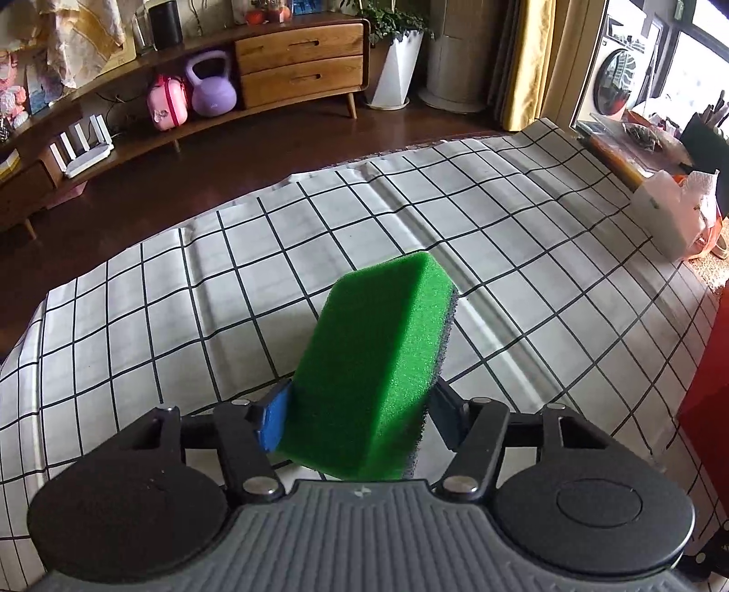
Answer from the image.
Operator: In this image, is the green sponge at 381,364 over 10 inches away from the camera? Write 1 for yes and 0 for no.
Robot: 0
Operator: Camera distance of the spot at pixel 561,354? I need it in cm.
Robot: Looks like 19.0 centimeters.
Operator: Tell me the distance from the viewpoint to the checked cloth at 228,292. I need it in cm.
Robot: Around 21.4 centimeters.
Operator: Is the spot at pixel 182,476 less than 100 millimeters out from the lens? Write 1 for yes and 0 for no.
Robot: 1
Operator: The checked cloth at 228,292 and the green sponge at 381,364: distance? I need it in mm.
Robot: That's roughly 140 millimeters.
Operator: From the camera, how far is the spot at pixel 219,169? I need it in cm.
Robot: Close to 110.1 centimeters.
